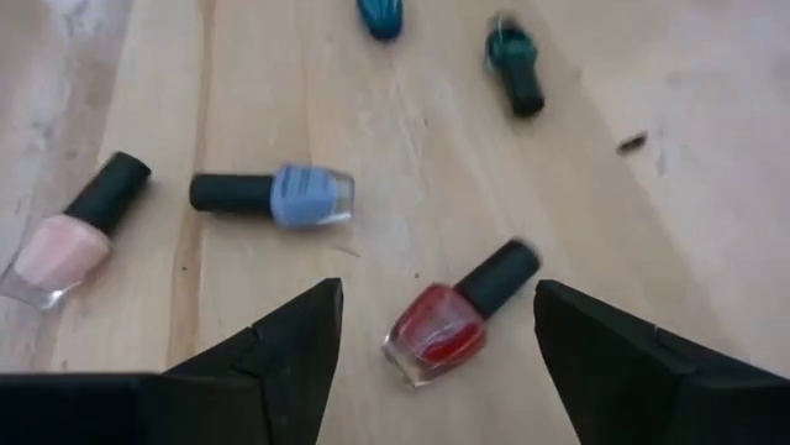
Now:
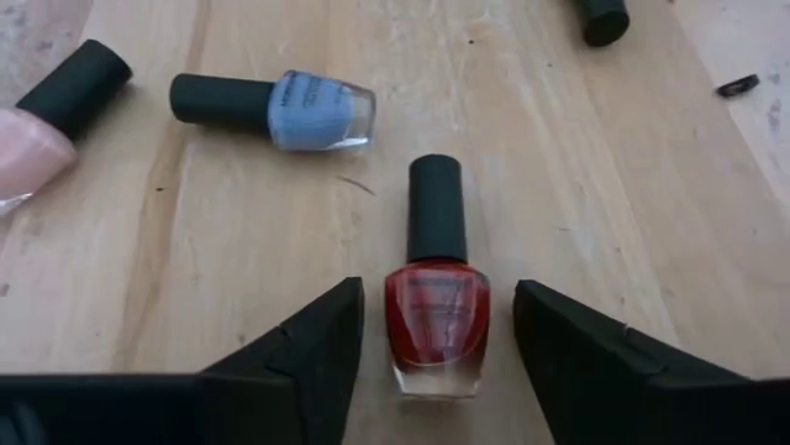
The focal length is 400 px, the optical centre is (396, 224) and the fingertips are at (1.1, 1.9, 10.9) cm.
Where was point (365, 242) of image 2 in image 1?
[357, 296]
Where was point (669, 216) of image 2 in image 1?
[590, 254]
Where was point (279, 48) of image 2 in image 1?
[270, 141]
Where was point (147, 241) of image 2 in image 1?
[178, 311]
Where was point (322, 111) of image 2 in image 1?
[314, 196]
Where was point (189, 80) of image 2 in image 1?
[205, 180]
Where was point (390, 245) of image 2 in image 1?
[376, 296]
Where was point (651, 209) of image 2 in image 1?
[576, 249]
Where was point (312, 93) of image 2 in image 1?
[305, 182]
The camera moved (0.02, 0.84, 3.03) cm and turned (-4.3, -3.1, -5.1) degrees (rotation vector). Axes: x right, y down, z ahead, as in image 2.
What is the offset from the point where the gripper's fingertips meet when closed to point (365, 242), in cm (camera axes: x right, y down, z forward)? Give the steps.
Match in image 1: (357, 296)
Lens distortion: small
With the camera's turn undone = (357, 296) rotated by (4.3, 3.1, 5.1) degrees = (374, 262)
Disparity in y = 262 - 242 = 20 px
Pixels from centre = 262 - 224 = 38 px
Depth = (focal length * move down - pixels from centre * move ahead) / disparity = (400 * 0.84 - 38 * 3.03) / 20 = (336 - 115.14) / 20 = 220.86 / 20 = 11.0 cm
Right of the camera = (x - centre x) * depth / focal length = (365 - 396) * 11.0 / 400 = -0.9 cm
Down from the camera = (y - centre y) * depth / focal length = (242 - 224) * 11.0 / 400 = 0.5 cm
Offset = (right, down, depth) - fingertips = (-0.9, 0.5, 11.0) - (1.1, 1.9, 10.9) = (-2.0, -1.4, 0.1) cm
Is that point where the fingertips would close? maybe
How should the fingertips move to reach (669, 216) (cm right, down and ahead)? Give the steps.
Match in image 1: (590, 254)
Lens distortion: small
With the camera's turn undone = (590, 254) rotated by (4.3, 3.1, 5.1) degrees = (614, 243)
Disparity in x = 614 - 669 = -55 px
Pixels from centre = 614 - 396 = 218 px
Depth = (focal length * move right - pixels from centre * move ahead) / disparity = (400 * 0.02 - 218 * 3.03) / (-55) = (8 - 660.54) / (-55) = -652.54 / (-55) = 11.9 cm
Right of the camera = (x - centre x) * depth / focal length = (669 - 396) * 11.9 / 400 = 8.1 cm
Down from the camera = (y - centre y) * depth / focal length = (216 - 224) * 11.9 / 400 = -0.2 cm
Offset = (right, down, depth) - fingertips = (8.1, -0.2, 11.9) - (1.1, 1.9, 10.9) = (7.0, -2.1, 1.0) cm
Is that point where the fingertips would close? no
